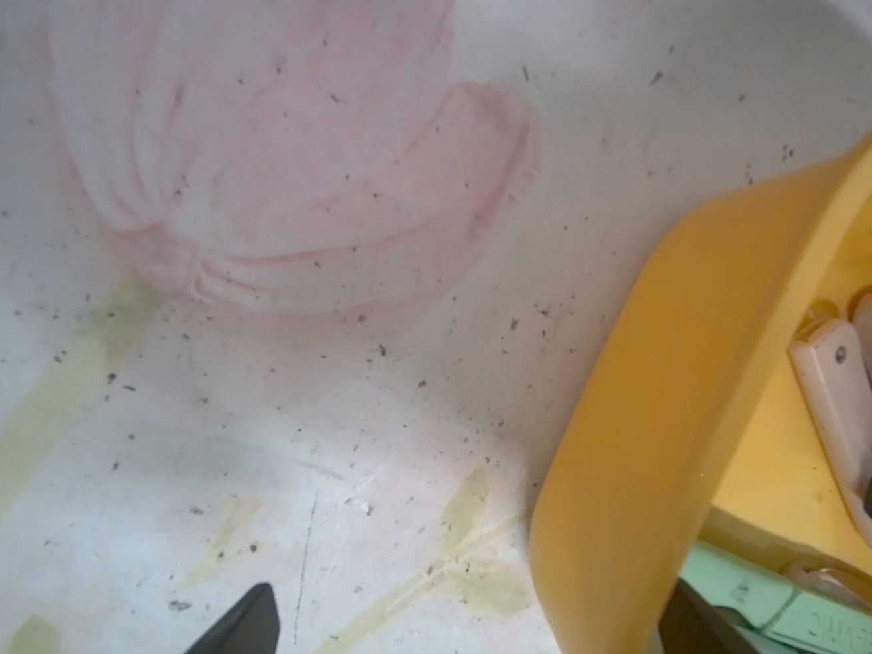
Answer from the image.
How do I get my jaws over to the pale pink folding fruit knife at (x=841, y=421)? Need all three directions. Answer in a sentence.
That's 0.123 metres right, 0.003 metres up and 0.060 metres forward.

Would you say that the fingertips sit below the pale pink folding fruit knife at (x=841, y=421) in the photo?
Yes.

